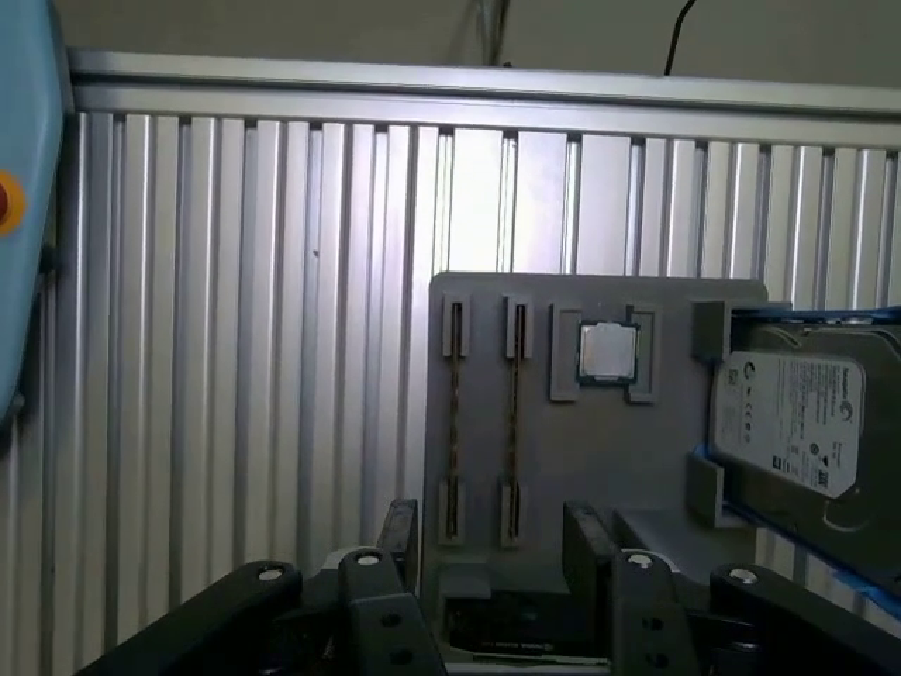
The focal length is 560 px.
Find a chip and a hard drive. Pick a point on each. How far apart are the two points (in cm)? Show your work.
Chip: at (606, 351), depth: about 32.4 cm
Hard drive: at (789, 414), depth: about 26.1 cm
Gap in the image plane: about 7.5 cm
Depth gap = 32.4 - 26.1 = 6.3 cm
Distance = sqrt(gap in the image plane^2 + depth gap^2) = sqrt(7.5^2 + 6.3^2) = 9.8 cm
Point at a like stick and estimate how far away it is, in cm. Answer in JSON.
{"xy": [454, 424], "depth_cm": 33.4}
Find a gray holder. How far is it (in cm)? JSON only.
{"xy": [662, 466], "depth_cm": 33.9}
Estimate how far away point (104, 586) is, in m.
0.35
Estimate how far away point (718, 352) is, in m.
0.30
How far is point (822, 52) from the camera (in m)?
0.34
